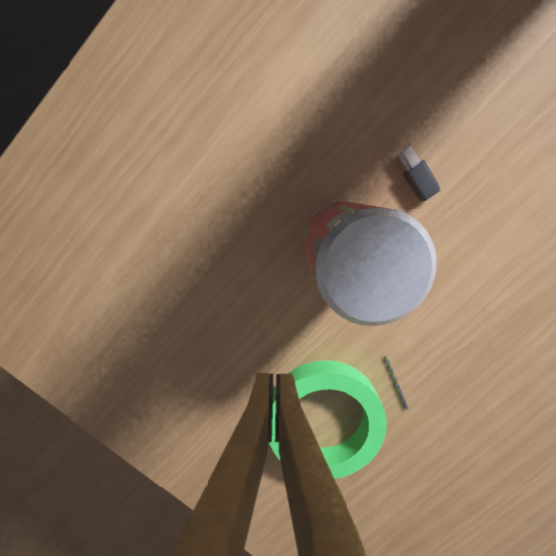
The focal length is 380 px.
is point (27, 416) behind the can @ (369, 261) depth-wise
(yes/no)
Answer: Yes
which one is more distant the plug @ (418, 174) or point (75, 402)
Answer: Point (75, 402)
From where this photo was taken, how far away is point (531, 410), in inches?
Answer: Roughly 14.0 in
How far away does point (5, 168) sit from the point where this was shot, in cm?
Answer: Roughly 30.7 cm
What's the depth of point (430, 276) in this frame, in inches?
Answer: Roughly 8.0 in
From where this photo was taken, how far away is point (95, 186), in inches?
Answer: Roughly 12.2 in
